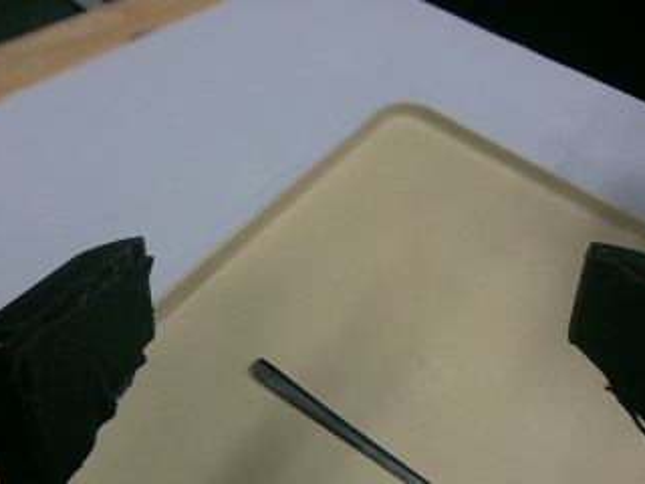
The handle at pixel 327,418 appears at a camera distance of 22 centimeters.
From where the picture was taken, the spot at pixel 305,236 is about 28 centimeters away.
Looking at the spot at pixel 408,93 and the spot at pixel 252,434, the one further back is the spot at pixel 408,93.
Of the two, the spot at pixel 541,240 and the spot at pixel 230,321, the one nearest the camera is the spot at pixel 230,321.
